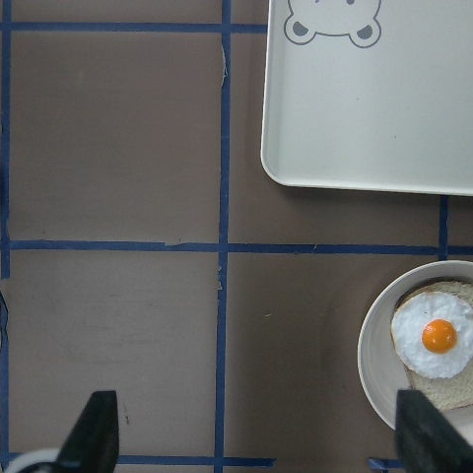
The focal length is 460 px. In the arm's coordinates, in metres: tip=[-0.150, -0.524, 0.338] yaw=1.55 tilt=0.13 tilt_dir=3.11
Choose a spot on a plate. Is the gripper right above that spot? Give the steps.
Plate: pixel (377, 370)
Where the gripper would land: (231, 296)
Error right in the picture ≈ 0.156 m
Error up in the picture ≈ -0.082 m
Picture right, in the arm's axes = (cos(yaw), sin(yaw)) = (cos(1.55), sin(1.55)) = (0.021, 1.000)
Picture up, in the arm's axes = (-sin(yaw), cos(yaw)) = (-1.000, 0.021)
Move = error right × picture right + error up × picture up = 0.156 × (0.021, 1.000) + (-0.082) × (-1.000, 0.021) = (0.085, 0.154) m
Target = tip + move = (-0.150, -0.524) + (0.085, 0.154) = (-0.065, -0.370) m
Length of the move = √(0.085² + 0.154²) = 0.176 m
Lined up (within 0.02 m)? 0.176 ≥ 0.02, so no
